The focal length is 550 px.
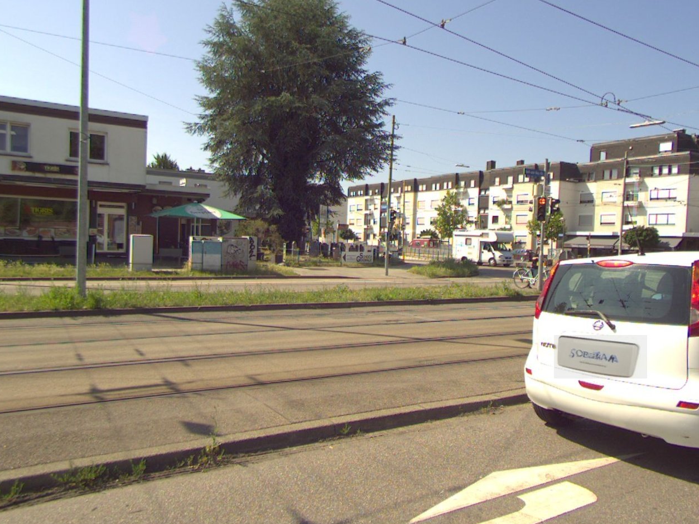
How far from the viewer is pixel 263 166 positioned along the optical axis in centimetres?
3724

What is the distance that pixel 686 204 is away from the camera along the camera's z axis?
64.8 meters

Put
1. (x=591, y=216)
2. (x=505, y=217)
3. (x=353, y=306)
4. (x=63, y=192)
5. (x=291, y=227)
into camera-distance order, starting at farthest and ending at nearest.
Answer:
(x=505, y=217) > (x=591, y=216) > (x=291, y=227) > (x=63, y=192) > (x=353, y=306)

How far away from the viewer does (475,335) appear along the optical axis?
30.1ft

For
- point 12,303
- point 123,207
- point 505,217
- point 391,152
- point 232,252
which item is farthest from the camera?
point 505,217

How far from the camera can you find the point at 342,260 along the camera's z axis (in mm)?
30812

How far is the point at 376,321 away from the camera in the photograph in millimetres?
10108

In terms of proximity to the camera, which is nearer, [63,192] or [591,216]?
[63,192]

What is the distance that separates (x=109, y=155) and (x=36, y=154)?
311 cm

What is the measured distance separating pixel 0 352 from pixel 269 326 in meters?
3.94

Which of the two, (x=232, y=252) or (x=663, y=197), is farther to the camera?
(x=663, y=197)

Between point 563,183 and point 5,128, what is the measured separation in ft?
221

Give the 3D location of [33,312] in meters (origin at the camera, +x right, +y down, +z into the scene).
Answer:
(-5.40, 0.83, 9.11)

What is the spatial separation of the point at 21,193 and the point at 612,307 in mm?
27805

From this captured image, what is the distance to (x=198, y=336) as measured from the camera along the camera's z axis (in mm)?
7893

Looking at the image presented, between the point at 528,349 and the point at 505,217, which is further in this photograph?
the point at 505,217

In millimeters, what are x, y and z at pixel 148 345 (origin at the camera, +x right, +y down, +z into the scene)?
(-2697, 1072, 7224)

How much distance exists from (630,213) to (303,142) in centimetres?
4771

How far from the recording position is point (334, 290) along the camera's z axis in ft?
44.5

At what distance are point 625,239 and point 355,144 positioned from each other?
42769 mm

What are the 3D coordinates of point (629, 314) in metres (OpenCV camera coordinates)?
(2.01, 0.36, 4.08)

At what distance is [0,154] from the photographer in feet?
76.1

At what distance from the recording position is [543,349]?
4.64m
